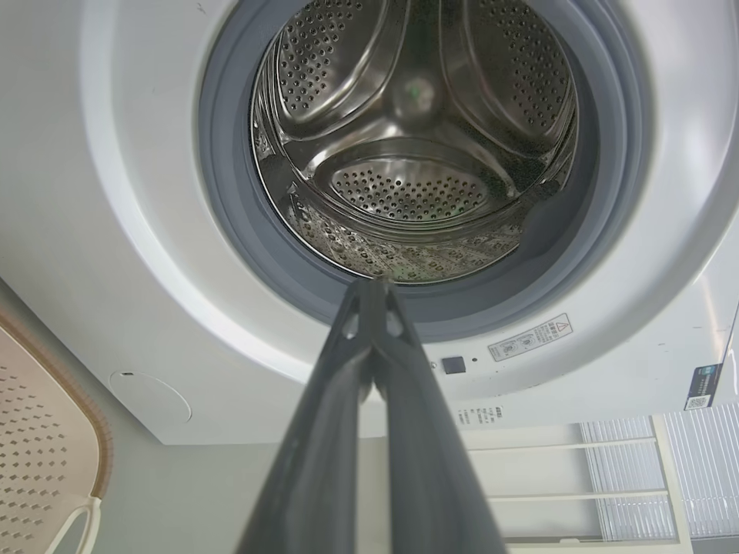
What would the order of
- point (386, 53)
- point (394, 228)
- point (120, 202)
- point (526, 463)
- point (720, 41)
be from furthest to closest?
point (526, 463)
point (394, 228)
point (386, 53)
point (120, 202)
point (720, 41)

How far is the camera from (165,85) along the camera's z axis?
0.934 feet

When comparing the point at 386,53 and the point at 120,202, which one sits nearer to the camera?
the point at 120,202

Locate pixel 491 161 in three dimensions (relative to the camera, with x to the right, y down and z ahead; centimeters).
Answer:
(21.6, -20.4, 66.0)

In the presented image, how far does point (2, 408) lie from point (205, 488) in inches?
15.39

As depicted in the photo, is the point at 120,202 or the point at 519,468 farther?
the point at 519,468

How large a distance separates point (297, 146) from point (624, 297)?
1.875 feet

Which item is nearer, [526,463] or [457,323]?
[457,323]

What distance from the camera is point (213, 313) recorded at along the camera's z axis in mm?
405

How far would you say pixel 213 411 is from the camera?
1.624 ft

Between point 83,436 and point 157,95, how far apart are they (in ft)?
1.078

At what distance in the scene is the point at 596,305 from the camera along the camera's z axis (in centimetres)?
33.9

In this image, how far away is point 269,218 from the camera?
1.304 ft

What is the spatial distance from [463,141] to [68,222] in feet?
1.841

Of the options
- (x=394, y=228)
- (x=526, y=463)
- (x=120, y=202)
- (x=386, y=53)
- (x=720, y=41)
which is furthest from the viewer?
(x=526, y=463)

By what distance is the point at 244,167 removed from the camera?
1.169 ft

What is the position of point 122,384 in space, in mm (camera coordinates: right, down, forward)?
(-317, 138, 494)

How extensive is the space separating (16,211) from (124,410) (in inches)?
12.73

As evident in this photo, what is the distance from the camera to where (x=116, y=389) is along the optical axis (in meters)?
0.505

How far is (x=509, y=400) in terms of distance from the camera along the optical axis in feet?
1.316

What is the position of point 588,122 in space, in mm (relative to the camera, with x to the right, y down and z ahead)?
(157, -111, 263)

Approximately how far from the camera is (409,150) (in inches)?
26.03

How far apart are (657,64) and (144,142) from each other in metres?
0.383
